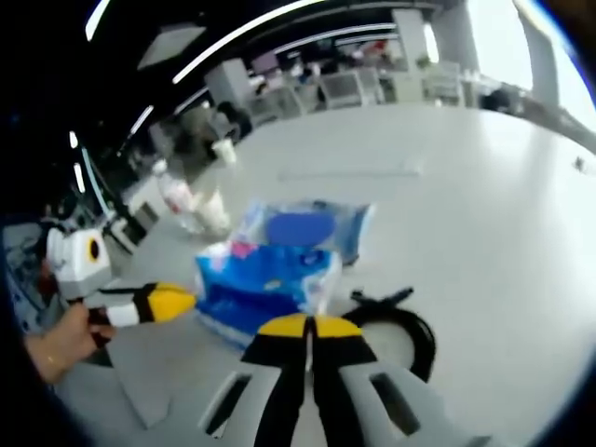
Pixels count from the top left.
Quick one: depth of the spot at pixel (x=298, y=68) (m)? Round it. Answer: The depth is 2.71 m.
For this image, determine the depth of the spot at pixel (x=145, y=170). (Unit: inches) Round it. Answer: 154 in or so.
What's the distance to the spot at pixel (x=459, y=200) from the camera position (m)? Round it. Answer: Roughly 0.24 m.
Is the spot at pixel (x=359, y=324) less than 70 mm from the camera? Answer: No
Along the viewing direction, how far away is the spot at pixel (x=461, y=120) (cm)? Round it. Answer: That's 43 cm.
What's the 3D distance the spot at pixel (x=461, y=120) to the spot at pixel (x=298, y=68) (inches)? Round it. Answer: Around 136 in, point to point.
